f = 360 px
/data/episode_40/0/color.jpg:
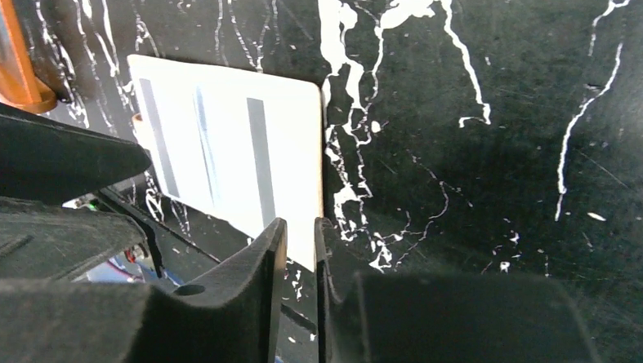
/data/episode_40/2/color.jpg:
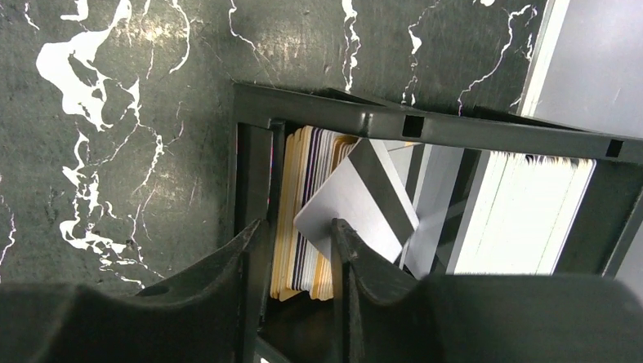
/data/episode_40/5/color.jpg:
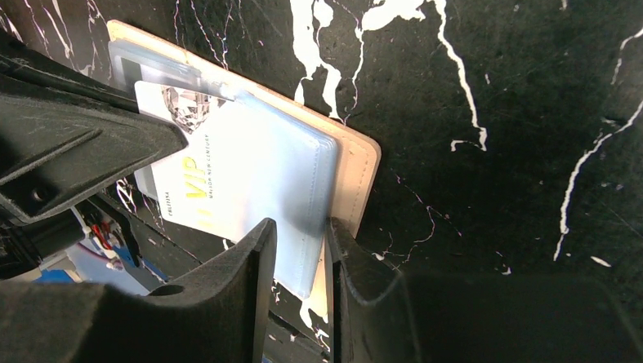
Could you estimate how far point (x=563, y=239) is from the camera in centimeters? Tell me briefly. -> Roughly 9.9 centimetres.
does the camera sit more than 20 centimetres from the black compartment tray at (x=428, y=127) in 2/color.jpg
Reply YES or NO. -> NO
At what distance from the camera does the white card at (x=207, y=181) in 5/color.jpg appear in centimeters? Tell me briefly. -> Maybe 17.7 centimetres.
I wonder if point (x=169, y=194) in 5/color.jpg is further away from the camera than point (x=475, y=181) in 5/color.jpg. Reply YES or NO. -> YES
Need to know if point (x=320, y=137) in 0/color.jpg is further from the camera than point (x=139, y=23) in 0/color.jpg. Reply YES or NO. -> NO
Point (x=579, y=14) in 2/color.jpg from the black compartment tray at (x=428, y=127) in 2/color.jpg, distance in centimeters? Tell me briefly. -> Looks like 18.5 centimetres.
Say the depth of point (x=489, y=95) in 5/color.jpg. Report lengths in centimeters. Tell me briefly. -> I'd say 9.4 centimetres.
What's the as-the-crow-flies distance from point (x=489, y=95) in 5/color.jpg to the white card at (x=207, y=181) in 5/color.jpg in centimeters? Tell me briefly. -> They're about 13.3 centimetres apart.
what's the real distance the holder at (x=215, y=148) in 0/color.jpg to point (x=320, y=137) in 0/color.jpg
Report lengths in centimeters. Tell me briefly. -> Roughly 8.0 centimetres in a straight line.
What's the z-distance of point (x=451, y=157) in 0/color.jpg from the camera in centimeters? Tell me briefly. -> It's 13.1 centimetres away.
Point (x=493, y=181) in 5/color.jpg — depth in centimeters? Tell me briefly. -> Close to 10.3 centimetres.
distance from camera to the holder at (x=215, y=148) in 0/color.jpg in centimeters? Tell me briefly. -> The depth is 21.2 centimetres.
